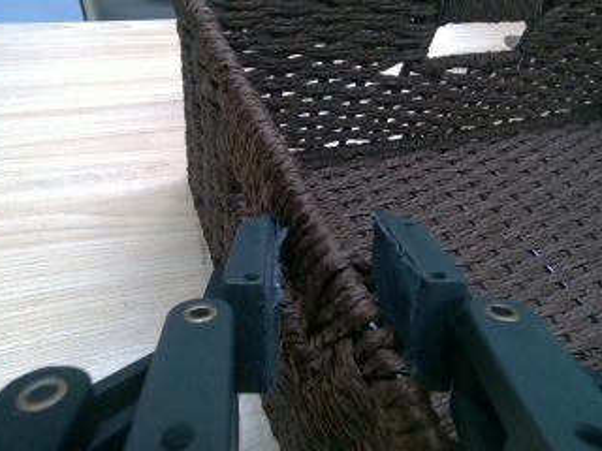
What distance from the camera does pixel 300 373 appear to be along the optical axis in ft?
0.34

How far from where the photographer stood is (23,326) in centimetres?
18.7

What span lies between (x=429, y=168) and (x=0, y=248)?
0.26 meters

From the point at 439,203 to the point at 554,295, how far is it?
0.263 feet

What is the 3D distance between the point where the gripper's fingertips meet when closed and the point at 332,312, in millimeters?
39

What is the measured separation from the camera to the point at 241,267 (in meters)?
0.08

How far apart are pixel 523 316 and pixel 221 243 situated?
0.499 ft

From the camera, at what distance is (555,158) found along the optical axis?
1.008ft

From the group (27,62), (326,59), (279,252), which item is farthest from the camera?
(27,62)

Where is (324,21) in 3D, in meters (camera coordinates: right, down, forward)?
(0.012, -0.107, 0.214)

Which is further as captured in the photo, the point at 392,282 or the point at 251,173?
the point at 251,173

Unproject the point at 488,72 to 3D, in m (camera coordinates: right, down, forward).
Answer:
(0.127, -0.104, 0.282)

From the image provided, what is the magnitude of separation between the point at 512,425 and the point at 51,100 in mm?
341

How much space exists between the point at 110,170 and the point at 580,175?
1.065ft

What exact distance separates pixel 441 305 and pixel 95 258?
0.645 feet

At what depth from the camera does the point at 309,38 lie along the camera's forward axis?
0.22 m

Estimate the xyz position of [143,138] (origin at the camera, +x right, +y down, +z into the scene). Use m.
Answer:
(-0.110, -0.061, 0.281)

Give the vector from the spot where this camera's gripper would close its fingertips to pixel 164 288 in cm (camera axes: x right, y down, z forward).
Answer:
(-7.6, 2.5, 9.6)

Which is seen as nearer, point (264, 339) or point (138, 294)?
point (264, 339)

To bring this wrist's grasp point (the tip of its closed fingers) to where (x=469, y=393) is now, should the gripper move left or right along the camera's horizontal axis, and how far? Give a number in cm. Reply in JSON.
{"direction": "right", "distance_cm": 2.3}

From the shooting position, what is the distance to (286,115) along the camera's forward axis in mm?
239

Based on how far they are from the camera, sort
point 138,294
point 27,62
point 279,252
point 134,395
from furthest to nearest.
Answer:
point 27,62
point 138,294
point 279,252
point 134,395

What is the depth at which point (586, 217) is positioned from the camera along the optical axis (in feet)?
0.89

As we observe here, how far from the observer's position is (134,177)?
25.6 centimetres

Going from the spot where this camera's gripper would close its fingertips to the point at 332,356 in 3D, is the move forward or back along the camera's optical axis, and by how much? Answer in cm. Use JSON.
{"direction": "back", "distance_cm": 3.7}

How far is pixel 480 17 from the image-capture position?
251 millimetres

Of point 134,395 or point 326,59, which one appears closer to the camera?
point 134,395
